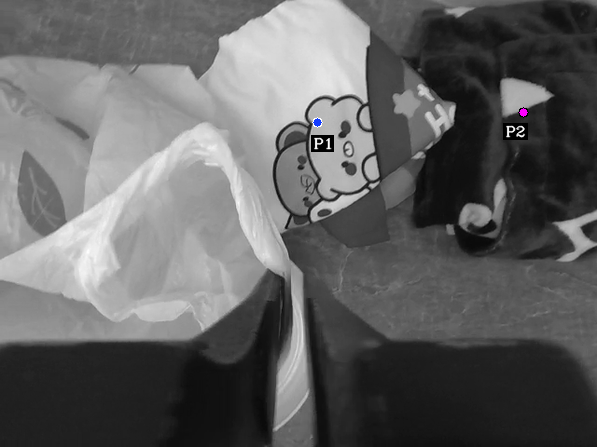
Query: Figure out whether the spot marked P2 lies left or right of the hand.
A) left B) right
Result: B
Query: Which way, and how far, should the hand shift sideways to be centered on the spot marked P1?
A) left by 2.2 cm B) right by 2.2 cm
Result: B
